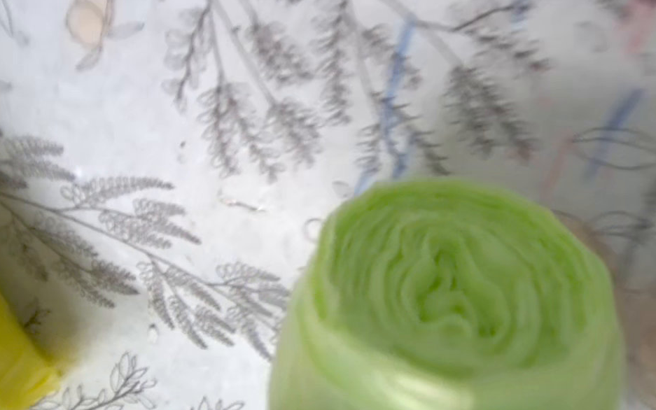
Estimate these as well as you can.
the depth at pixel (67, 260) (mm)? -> About 139 mm
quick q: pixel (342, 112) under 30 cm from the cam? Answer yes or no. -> Yes
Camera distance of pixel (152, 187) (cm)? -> About 12.7 cm
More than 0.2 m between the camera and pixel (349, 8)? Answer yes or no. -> No
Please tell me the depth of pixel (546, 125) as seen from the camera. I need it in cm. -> About 9.5 cm
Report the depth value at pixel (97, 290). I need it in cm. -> About 13.9 cm
